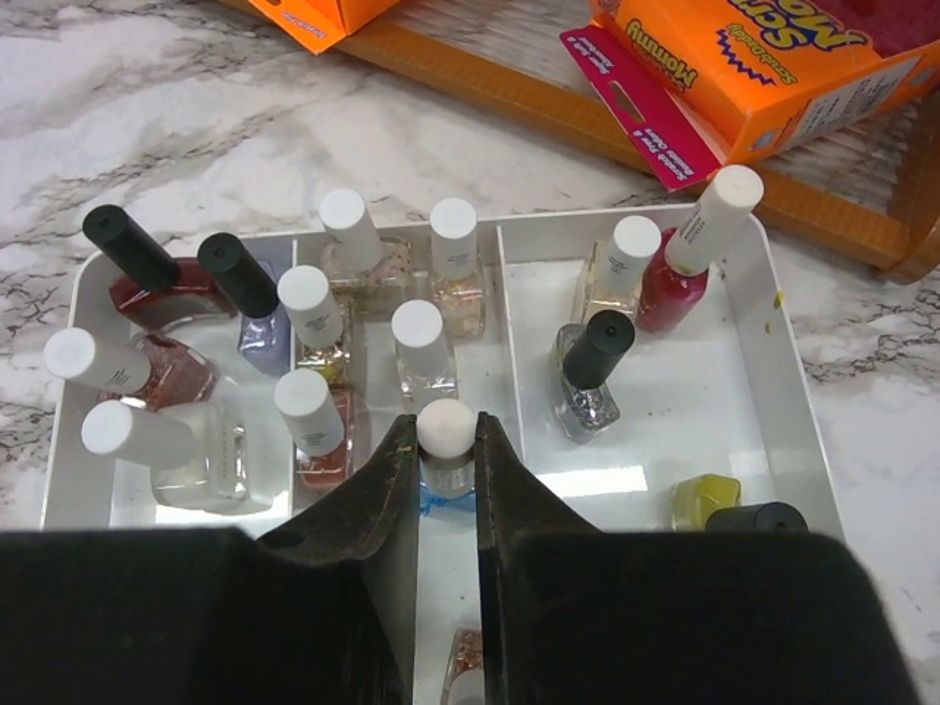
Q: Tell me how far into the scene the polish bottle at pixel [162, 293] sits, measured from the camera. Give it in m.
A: 0.217 meters
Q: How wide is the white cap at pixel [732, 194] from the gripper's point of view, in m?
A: 0.016 meters
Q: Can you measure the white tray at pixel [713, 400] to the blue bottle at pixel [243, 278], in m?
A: 0.185 meters
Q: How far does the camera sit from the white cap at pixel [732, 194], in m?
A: 0.168 meters
